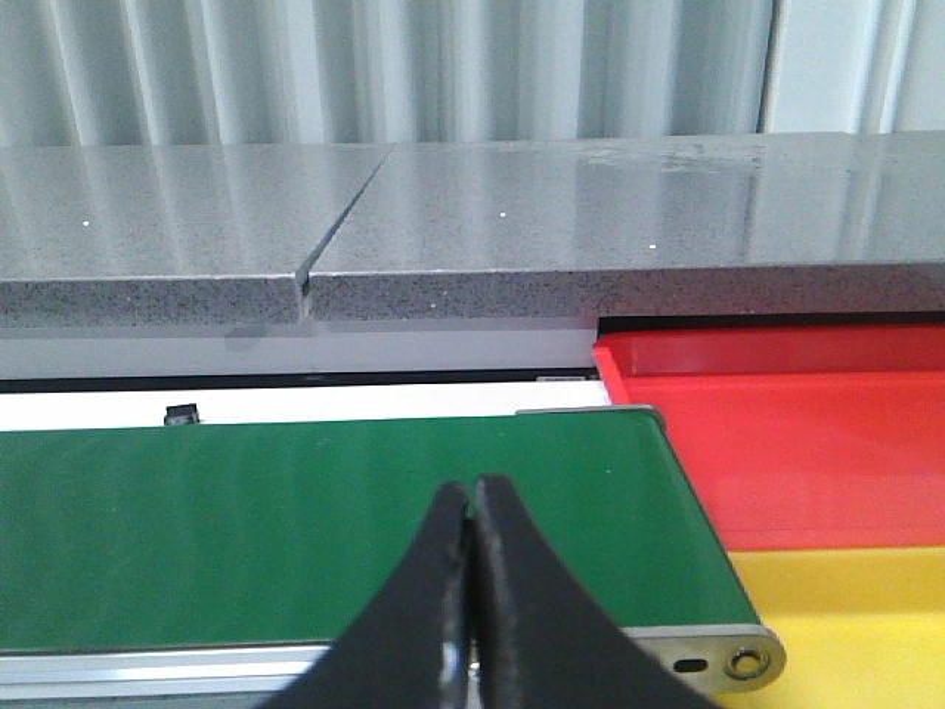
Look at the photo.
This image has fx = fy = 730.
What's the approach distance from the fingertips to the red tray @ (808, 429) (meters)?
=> 0.345
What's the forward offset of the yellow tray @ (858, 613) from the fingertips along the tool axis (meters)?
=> 0.177
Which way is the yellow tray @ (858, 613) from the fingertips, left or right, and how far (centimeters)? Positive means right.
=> 17.6
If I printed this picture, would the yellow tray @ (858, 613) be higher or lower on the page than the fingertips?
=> lower
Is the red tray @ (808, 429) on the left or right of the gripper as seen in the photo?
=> right
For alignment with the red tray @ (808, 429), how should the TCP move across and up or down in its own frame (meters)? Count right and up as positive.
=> [0.224, -0.160]
